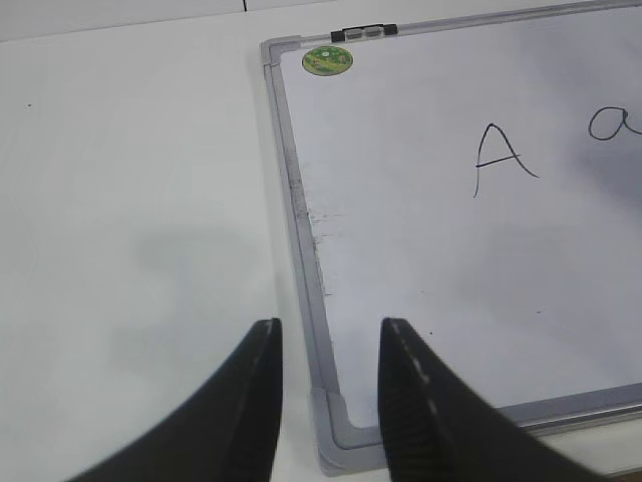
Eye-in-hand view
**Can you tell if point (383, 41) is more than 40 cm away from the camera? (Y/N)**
Y

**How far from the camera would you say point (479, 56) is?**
approximately 52.3 cm

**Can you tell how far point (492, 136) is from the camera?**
approximately 44.5 cm

